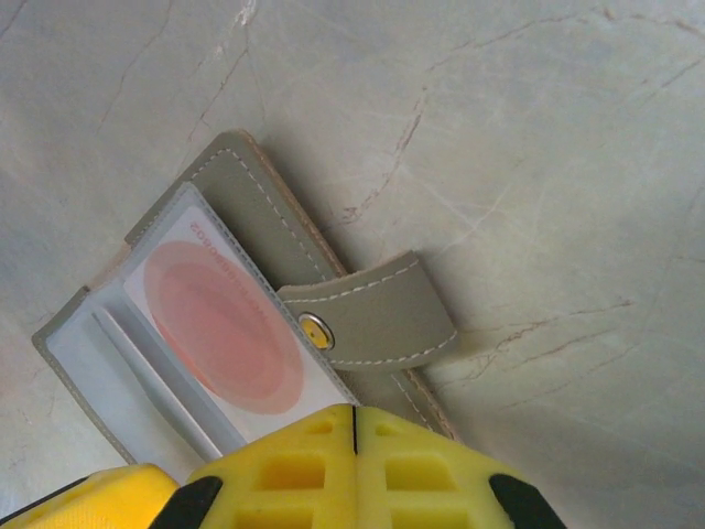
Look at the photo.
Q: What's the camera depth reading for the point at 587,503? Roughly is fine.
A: approx. 95 millimetres
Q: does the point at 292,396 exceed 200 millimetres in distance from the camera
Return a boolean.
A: false
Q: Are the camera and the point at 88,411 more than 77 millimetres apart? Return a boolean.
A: true
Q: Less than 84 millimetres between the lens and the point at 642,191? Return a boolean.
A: true
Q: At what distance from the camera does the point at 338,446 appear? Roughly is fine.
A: approx. 72 millimetres
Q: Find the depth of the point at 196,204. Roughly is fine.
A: approx. 94 millimetres
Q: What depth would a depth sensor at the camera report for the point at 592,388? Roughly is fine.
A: approx. 83 millimetres
